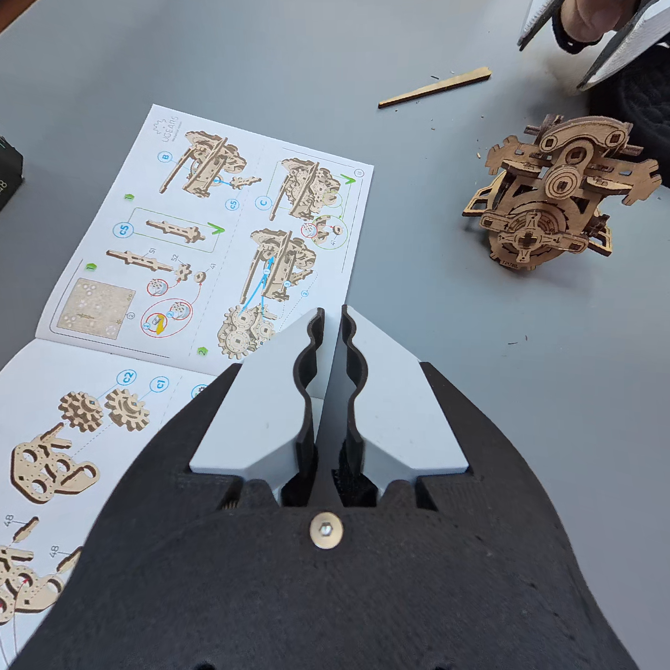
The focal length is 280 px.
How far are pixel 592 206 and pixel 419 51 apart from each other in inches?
7.37

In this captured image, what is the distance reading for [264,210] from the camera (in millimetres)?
167

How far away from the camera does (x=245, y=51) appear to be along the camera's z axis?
0.196 meters

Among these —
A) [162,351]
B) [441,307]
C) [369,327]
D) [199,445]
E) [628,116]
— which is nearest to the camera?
[199,445]

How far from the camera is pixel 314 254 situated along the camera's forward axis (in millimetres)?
165

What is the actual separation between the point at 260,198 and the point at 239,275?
0.173 ft

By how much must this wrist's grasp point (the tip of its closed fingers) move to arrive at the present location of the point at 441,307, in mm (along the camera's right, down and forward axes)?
(64, -2, 16)

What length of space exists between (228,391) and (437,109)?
9.69 inches

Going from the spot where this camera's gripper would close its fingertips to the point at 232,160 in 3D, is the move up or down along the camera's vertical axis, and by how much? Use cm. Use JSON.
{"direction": "up", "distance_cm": 9.3}

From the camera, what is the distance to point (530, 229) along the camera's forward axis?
15.1 cm

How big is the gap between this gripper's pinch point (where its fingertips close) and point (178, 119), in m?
0.155

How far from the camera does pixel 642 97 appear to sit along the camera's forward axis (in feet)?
0.698

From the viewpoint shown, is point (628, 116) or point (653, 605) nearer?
point (653, 605)

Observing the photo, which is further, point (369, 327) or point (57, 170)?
point (57, 170)

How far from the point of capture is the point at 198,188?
0.165 m

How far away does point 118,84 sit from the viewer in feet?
0.573

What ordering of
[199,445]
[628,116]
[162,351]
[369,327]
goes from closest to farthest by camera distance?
[199,445] → [369,327] → [162,351] → [628,116]

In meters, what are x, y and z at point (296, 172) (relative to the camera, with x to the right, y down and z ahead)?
(-0.024, -0.102, 0.177)

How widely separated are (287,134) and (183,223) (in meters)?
0.091

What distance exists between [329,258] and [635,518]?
0.724ft

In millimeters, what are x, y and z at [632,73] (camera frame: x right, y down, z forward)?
(231, -202, 218)

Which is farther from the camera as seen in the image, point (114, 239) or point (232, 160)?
point (232, 160)

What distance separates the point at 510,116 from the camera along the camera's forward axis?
21.6 cm

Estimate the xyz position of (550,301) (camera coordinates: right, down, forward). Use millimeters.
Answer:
(138, -21, 180)

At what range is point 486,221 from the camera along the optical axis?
0.166m

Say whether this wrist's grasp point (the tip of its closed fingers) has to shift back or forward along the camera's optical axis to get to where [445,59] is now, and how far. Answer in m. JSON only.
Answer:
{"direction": "forward", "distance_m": 0.069}

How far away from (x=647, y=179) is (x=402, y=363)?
15.2cm
